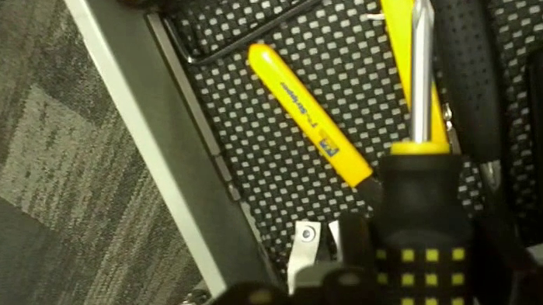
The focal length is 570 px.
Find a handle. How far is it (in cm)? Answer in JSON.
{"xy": [269, 67], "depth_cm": 26.6}
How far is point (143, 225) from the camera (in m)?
1.256
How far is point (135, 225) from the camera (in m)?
1.261
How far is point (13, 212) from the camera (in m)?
1.327
